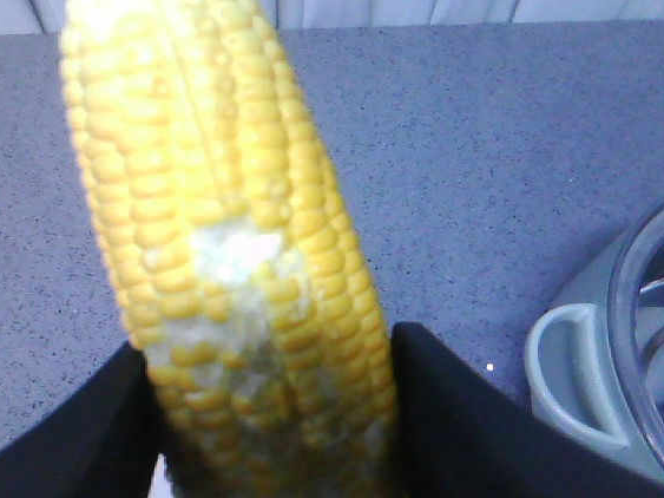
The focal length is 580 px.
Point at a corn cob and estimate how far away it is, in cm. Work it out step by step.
Position in the image: (227, 241)
Endpoints: (111, 281), (344, 211)
Apparent span = sqrt((344 - 111)^2 + (281 - 211)^2) = 243 px
Actual span ≈ 4.1 cm
Depth = focal length * actual span / apparent span = 580 * 4.1 / 243 = 9.8 cm
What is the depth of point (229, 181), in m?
0.090
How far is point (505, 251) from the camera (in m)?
0.453
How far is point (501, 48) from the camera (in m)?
0.570
